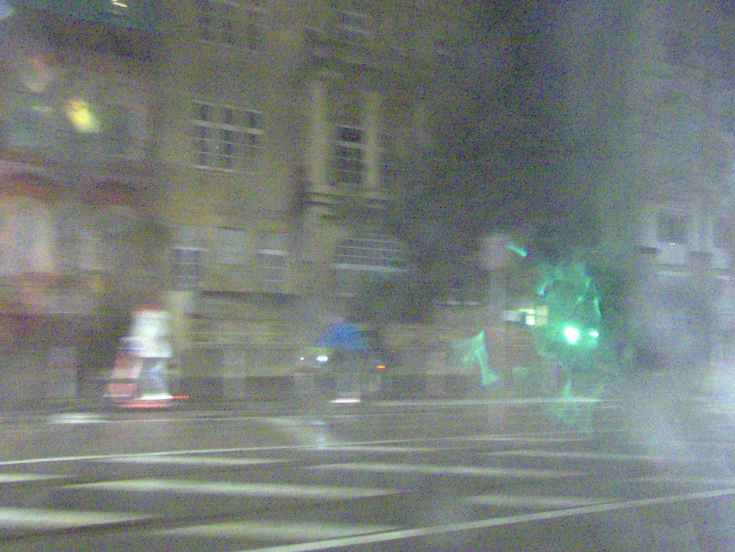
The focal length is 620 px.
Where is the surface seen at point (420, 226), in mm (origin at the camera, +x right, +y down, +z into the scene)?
(1645, -1470, 19354)

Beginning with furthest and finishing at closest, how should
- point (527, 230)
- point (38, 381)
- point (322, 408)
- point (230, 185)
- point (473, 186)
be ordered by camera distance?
point (230, 185), point (473, 186), point (527, 230), point (38, 381), point (322, 408)

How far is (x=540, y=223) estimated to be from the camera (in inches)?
701

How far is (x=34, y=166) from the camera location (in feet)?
55.2

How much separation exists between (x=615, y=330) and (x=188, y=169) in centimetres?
1456

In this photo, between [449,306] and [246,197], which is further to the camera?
[449,306]

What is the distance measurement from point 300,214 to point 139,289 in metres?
6.98

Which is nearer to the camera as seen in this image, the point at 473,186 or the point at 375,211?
the point at 473,186

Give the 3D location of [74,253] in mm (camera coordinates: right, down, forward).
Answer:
(-7710, -543, 16288)

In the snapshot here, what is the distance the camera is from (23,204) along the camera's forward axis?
18630mm

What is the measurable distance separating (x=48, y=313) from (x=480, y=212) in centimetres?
1218

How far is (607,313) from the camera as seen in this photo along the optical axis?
19.3m

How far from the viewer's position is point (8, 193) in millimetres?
18319

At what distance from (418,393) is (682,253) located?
22.4 metres

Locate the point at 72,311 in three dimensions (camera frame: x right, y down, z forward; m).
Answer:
(-7.54, 0.87, 15.77)

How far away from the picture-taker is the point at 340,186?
20693 millimetres

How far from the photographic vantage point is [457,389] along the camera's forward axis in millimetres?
13591

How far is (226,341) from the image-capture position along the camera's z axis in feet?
48.8

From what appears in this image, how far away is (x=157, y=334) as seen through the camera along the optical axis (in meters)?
10.8

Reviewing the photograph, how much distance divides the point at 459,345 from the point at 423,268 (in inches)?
110

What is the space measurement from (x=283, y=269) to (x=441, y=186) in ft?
21.9

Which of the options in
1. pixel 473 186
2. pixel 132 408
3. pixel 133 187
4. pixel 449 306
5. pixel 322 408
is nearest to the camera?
pixel 132 408
